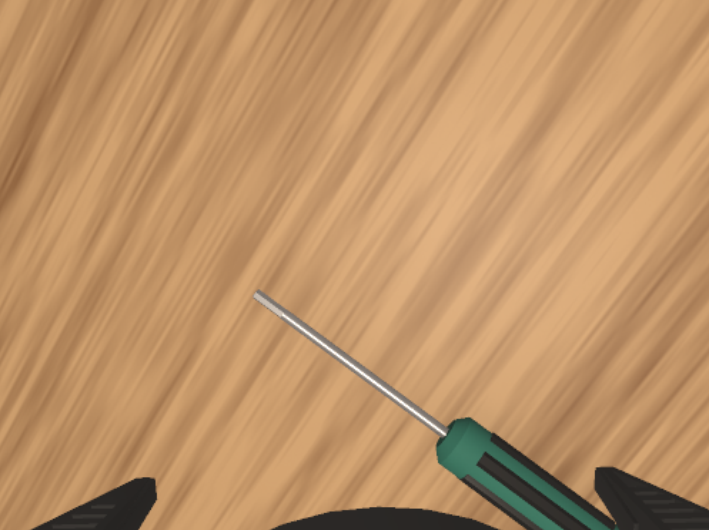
i need the depth for the screwdriver near (497, 472)
Options: 15 cm | 6 cm | 10 cm
15 cm
Based on this photo, what's the distance between point (702, 463) and the screwdriver near (497, 472)?
Options: 6 cm | 26 cm | 16 cm | 10 cm
6 cm
From where this photo was taken, how far away is point (702, 463)?
Options: 16 cm | 7 cm
16 cm
Measure point (554, 289) to point (471, 83), straight line.
Options: 11 cm | 3 cm | 6 cm
6 cm
depth of point (77, 329)
Options: 10 cm | 20 cm
20 cm
What's the distance from my viewpoint to point (498, 499)?
Options: 32 cm | 16 cm | 66 cm | 8 cm
16 cm
What's the range from the camera to point (521, 386)?
Options: 5 cm | 9 cm | 17 cm | 3 cm
17 cm
How far apart are point (77, 329) and point (498, 499) in real space, point to point?
Options: 24 cm | 8 cm | 14 cm
14 cm
